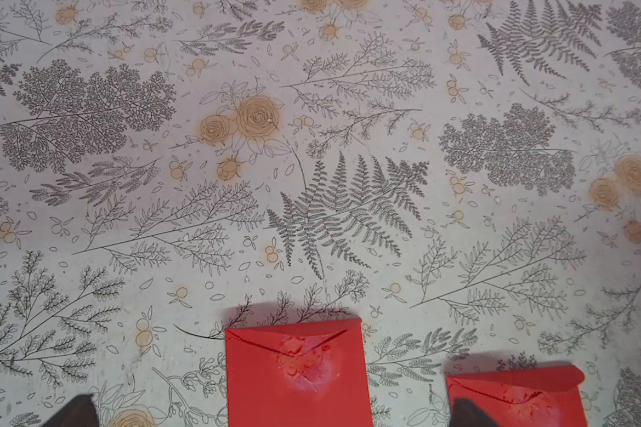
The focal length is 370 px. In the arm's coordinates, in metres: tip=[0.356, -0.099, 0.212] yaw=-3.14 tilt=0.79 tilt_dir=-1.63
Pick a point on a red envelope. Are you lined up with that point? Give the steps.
Red envelope: at (296, 377)
Where the gripper would land if it went straight down: (267, 359)
Offset right in the picture ~ 0.023 m
Offset up in the picture ~ -0.013 m
Picture right, in the arm's axes = (cos(yaw), sin(yaw)) = (cos(-3.14), sin(-3.14)) = (-1.000, -0.002)
Picture up, in the arm's axes = (-sin(yaw), cos(yaw)) = (0.002, -1.000)
Move = offset right * picture right + offset up * picture up = 0.023 * (-1.000, -0.002) + (-0.013) * (0.002, -1.000) = (-0.023, 0.013) m
Target = tip + move = (0.356, -0.099) + (-0.023, 0.013) = (0.333, -0.086) m
Length of the move = sqrt((-0.023)**2 + 0.013**2) = 0.026 m
Lined up (within 0.02 m)? 0.026 >= 0.02, so no
